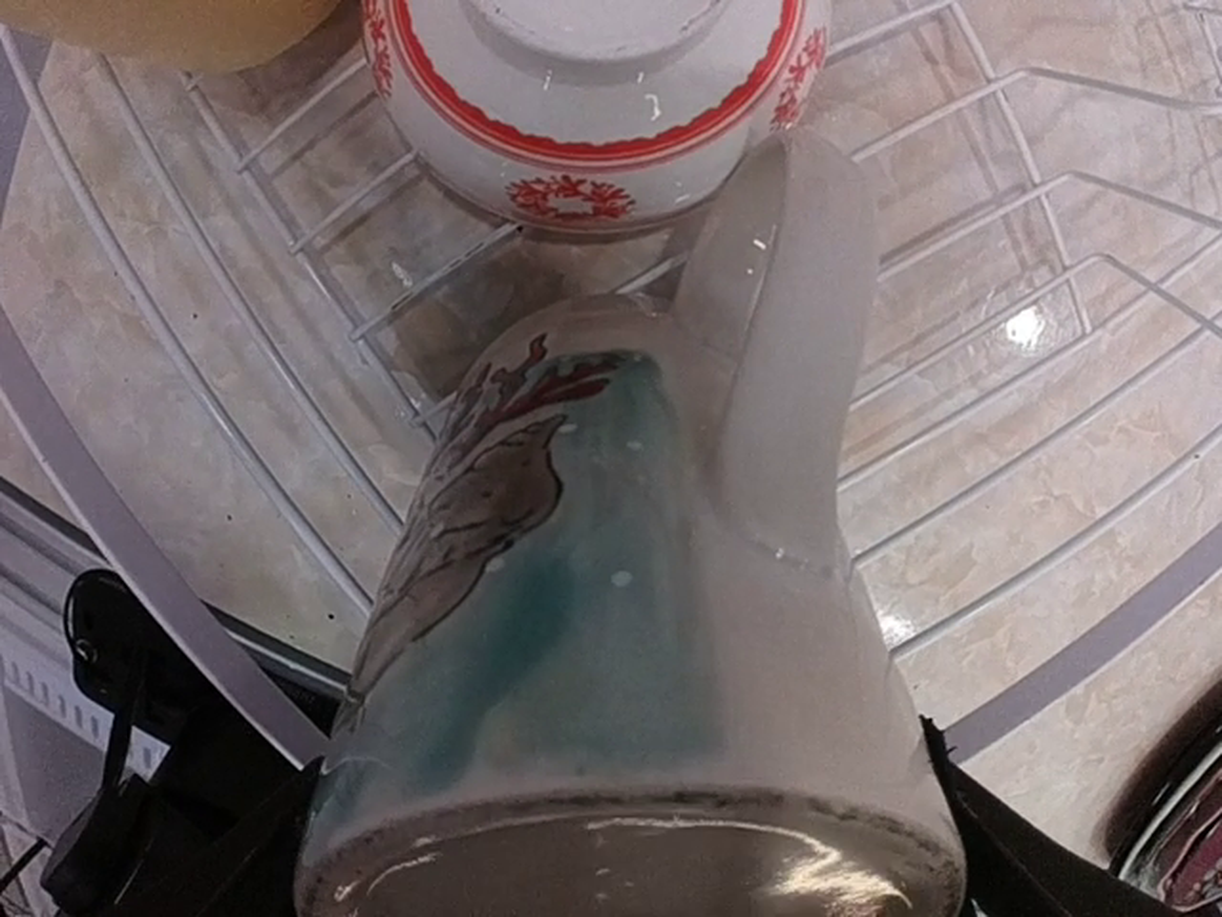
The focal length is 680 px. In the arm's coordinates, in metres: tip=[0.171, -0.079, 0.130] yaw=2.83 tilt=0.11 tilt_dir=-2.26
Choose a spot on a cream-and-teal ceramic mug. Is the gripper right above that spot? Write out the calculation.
Cream-and-teal ceramic mug: pixel (611, 633)
Where the gripper would land: (599, 484)
Offset right in the image ≈ -0.001 m
Offset up in the image ≈ 0.045 m, after correcting for the viewing angle (in raw pixels, the point is below the landing spot)
Image right, in the arm's axes = (cos(yaw), sin(yaw)) = (cos(2.83), sin(2.83)) = (-0.952, 0.307)
Image up, in the arm's axes = (-sin(yaw), cos(yaw)) = (-0.307, -0.952)
Move = offset right × image right + offset up × image up = -0.001 × (-0.952, 0.307) + 0.045 × (-0.307, -0.952) = (-0.013, -0.043) m
New position = tip + move = (0.171, -0.079) + (-0.013, -0.043) = (0.158, -0.122) m
Distance to move = √((-0.013)² + (-0.043)²) = 0.045 m
Lined up (within 0.02 m)? 0.045 ≥ 0.02, so no
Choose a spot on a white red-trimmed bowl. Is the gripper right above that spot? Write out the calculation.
White red-trimmed bowl: pixel (575, 98)
Where the gripper would land: (599, 484)
Offset right in the image ≈ -0.003 m
Offset up in the image ≈ 0.103 m
Image right, in the arm's axes = (cos(yaw), sin(yaw)) = (cos(2.83), sin(2.83)) = (-0.952, 0.307)
Image up, in the arm's axes = (-sin(yaw), cos(yaw)) = (-0.307, -0.952)
Move = offset right × image right + offset up × image up = -0.003 × (-0.952, 0.307) + 0.103 × (-0.307, -0.952) = (-0.029, -0.099) m
New position = tip + move = (0.171, -0.079) + (-0.029, -0.099) = (0.142, -0.178) m
Distance to move = √((-0.029)² + (-0.099)²) = 0.103 m
Lined up (within 0.02 m)? 0.103 ≥ 0.02, so no
